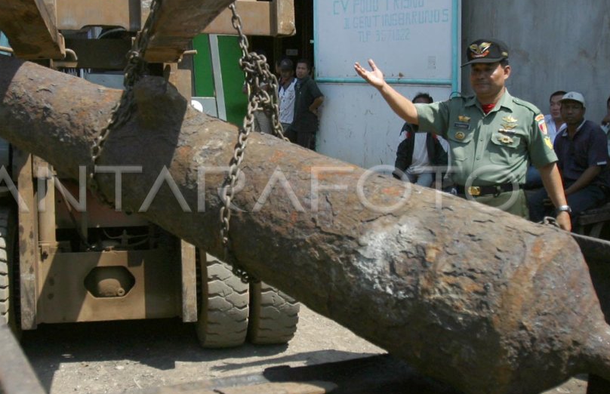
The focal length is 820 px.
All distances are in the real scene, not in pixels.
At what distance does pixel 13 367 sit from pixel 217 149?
1213 millimetres

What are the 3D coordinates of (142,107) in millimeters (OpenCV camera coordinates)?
(-556, -306, 2756)

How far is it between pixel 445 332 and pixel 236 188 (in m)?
0.78

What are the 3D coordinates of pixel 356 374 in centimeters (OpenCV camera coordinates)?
(18, 64, 294)

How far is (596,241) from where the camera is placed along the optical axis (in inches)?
128

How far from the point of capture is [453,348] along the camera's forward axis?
243 centimetres

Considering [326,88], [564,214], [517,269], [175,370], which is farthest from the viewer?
[326,88]

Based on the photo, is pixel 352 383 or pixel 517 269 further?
pixel 352 383

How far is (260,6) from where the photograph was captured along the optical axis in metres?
4.83

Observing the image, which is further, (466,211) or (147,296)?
(147,296)

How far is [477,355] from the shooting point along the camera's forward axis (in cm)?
241

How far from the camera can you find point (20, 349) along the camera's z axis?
5.92 feet

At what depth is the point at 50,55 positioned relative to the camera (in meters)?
3.74

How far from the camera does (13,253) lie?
5.09 m

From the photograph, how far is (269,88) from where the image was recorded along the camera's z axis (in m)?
2.91

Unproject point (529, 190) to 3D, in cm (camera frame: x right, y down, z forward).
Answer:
(196, -6, 730)

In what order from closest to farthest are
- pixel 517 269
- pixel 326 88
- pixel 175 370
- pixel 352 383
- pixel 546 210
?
pixel 517 269, pixel 352 383, pixel 175 370, pixel 546 210, pixel 326 88

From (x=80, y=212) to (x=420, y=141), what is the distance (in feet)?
15.2

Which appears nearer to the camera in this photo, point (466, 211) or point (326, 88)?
point (466, 211)

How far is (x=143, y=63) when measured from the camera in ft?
9.16

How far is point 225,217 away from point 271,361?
8.68 ft

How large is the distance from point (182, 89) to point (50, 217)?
1.10 metres

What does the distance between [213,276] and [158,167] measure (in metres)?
2.36
